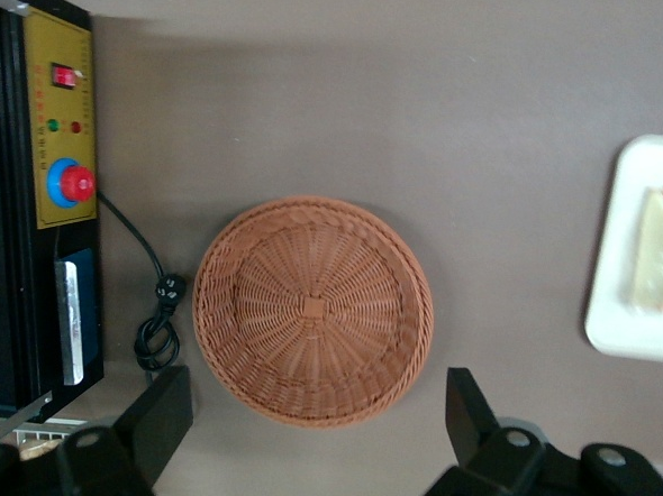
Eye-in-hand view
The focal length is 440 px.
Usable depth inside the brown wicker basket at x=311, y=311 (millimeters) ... 44
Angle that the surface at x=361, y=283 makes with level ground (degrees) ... 1
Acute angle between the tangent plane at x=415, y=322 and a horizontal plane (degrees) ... 63
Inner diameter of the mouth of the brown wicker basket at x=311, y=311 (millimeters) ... 272
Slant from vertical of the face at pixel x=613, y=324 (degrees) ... 89
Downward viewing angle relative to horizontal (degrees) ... 75
